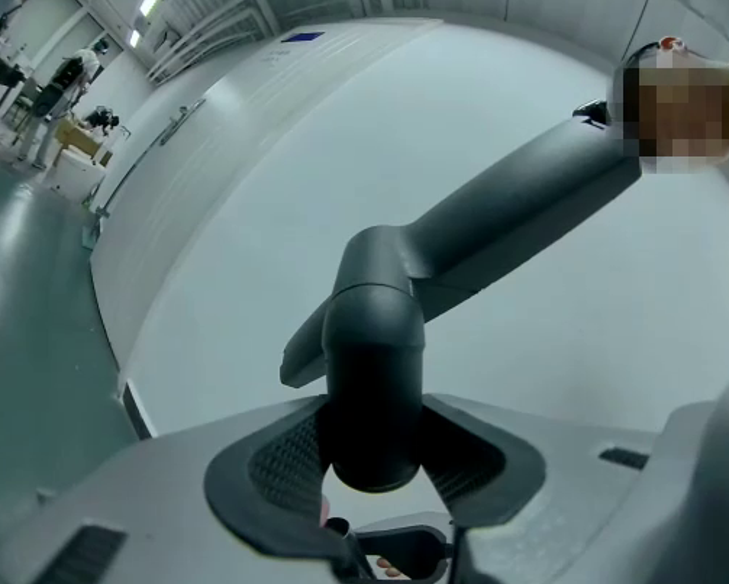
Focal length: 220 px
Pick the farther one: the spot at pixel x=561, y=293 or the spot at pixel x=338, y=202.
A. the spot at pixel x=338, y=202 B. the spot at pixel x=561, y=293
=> A
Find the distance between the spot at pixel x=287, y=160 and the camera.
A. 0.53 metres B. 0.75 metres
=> A
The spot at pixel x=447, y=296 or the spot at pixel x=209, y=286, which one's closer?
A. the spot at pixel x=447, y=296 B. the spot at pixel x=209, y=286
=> A
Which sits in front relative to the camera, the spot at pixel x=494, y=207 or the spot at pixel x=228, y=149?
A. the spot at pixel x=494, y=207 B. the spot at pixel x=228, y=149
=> A
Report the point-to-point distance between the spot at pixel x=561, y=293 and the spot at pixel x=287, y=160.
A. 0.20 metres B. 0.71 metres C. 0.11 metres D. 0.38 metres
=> B
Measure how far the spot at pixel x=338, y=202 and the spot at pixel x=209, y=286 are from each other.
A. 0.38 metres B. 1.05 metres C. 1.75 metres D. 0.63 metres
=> A
